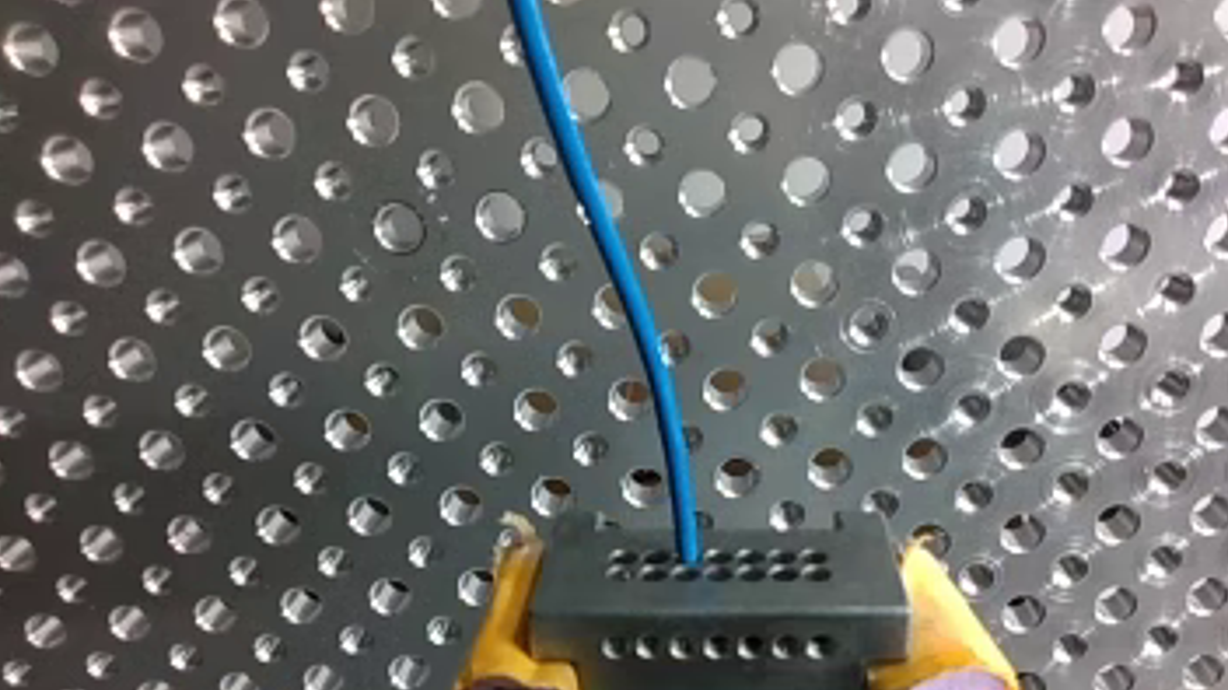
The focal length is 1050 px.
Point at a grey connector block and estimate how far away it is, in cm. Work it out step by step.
Position in the image: (771, 621)
Endpoints: (533, 605), (907, 605)
Apparent size = 907 - 533 = 374 px
Physical size ≈ 4.1 cm
Distance = focal length · physical size / apparent size = 1050 · 4.1 / 374 = 11.5 cm
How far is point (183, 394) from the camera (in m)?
0.220
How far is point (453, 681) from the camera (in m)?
0.245
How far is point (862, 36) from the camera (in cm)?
19.3
